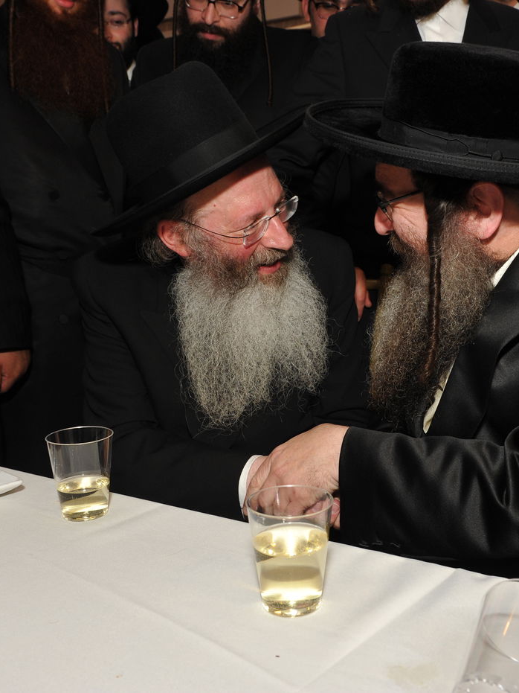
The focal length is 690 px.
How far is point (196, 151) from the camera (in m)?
0.842
